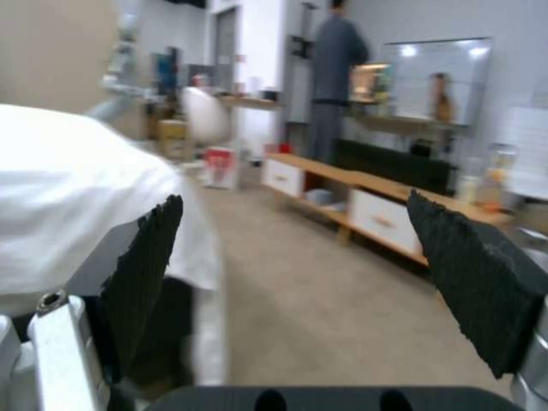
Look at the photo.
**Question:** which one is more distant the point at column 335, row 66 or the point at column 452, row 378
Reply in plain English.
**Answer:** When the point at column 335, row 66 and the point at column 452, row 378 are compared by camera distance, the farther is the point at column 335, row 66.

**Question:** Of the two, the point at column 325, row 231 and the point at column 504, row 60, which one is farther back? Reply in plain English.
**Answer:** Checking the point at column 325, row 231 against the point at column 504, row 60, the farther from the camera turns out to be the point at column 504, row 60.

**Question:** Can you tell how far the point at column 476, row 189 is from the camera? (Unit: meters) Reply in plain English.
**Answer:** From the look of it, the point at column 476, row 189 is 1.48 metres from the camera.

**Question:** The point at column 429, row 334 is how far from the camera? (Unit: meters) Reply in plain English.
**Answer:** The distance from the camera to the point at column 429, row 334 comes out to 1.25 metres.

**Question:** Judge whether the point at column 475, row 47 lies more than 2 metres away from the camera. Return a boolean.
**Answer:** True

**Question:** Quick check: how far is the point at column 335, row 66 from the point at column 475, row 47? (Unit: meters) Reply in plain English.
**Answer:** The distance separating the point at column 335, row 66 and the point at column 475, row 47 is roughly 2.50 metres.

